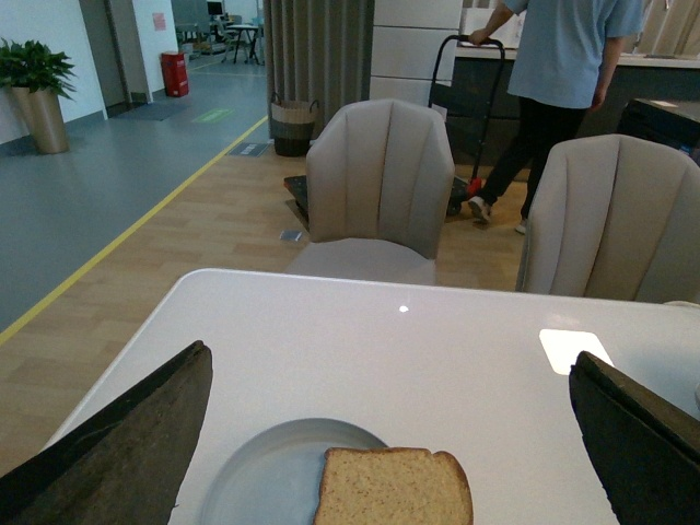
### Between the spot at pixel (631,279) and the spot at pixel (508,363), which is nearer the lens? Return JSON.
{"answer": "spot at pixel (508,363)"}

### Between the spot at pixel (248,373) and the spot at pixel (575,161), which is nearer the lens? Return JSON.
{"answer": "spot at pixel (248,373)"}

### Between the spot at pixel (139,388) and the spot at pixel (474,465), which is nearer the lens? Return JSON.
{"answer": "spot at pixel (139,388)"}

